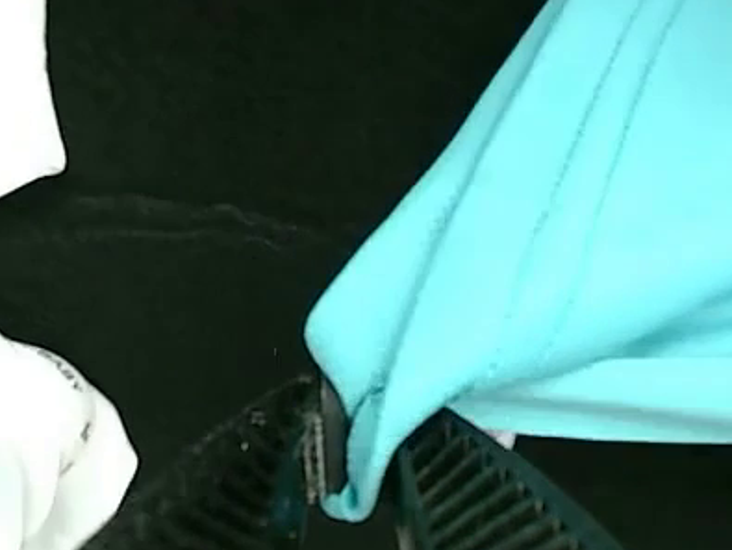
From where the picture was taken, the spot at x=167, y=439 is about 21.6 centimetres away.
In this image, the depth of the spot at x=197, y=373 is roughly 21.1 centimetres.
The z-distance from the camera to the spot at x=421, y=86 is 18.9 centimetres.
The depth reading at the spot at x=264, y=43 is 19.0 centimetres.
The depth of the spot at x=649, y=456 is 20.5 centimetres.
